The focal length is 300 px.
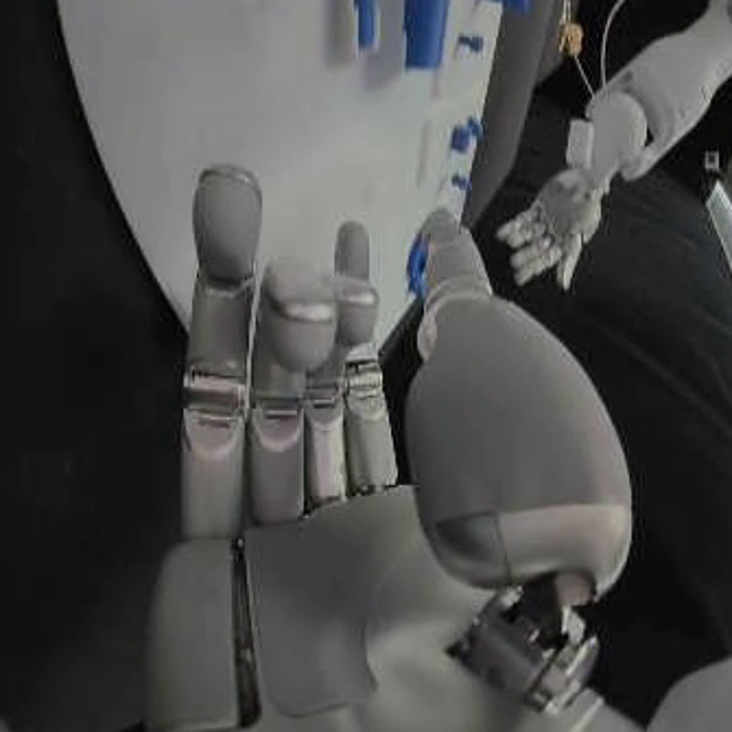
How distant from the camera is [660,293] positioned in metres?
0.903

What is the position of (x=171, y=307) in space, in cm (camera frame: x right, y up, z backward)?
(-8.7, 1.8, -11.5)

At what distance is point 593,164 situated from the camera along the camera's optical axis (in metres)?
0.285

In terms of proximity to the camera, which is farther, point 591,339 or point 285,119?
point 591,339

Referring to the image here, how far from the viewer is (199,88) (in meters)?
0.077

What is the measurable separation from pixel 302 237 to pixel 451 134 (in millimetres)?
198

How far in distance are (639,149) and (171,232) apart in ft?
1.582

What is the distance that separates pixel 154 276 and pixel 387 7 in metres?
0.166

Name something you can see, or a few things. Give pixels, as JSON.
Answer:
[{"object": "board", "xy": [206, 16]}]

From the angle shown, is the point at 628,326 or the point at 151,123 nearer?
the point at 151,123

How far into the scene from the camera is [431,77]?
179 millimetres

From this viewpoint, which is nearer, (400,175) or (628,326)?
(400,175)

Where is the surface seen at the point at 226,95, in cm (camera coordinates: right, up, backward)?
(-5.6, 8.0, -8.6)

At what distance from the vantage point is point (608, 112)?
0.774 feet

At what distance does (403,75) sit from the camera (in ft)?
0.512

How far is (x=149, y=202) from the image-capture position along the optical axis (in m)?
0.083

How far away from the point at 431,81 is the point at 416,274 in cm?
17.5

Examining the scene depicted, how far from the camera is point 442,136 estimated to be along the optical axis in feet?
0.789
